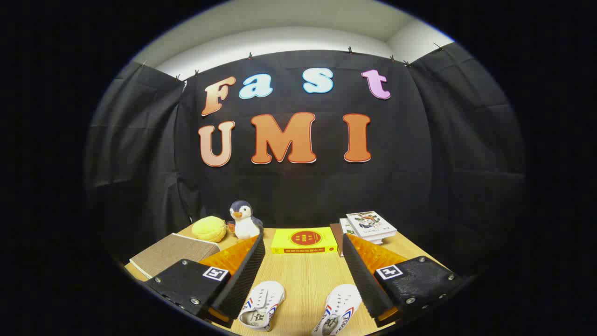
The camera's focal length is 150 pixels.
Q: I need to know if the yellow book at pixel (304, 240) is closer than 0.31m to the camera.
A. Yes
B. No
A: B.
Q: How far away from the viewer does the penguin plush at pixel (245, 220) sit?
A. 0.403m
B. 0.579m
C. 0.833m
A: B.
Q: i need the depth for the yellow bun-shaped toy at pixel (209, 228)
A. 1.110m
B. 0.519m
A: B.
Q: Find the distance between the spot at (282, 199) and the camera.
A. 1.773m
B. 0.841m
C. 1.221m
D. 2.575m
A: B.
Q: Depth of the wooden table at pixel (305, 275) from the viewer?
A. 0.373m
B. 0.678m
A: A.
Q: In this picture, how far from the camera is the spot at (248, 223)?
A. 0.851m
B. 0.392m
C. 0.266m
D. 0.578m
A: D.
